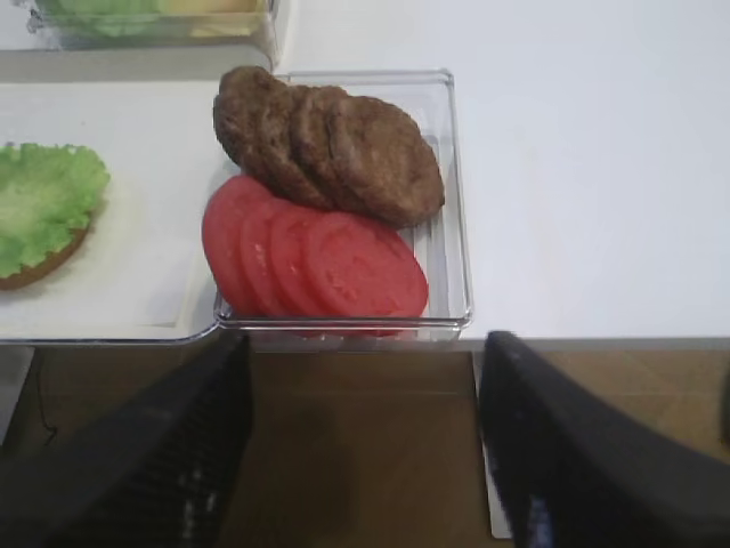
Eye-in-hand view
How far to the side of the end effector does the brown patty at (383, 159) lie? 12 millimetres right
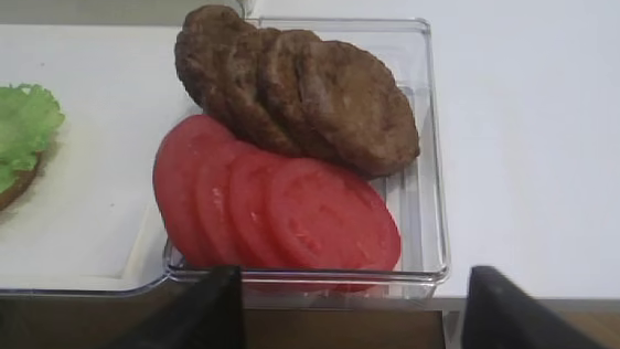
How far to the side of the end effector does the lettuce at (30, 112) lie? 205 millimetres left
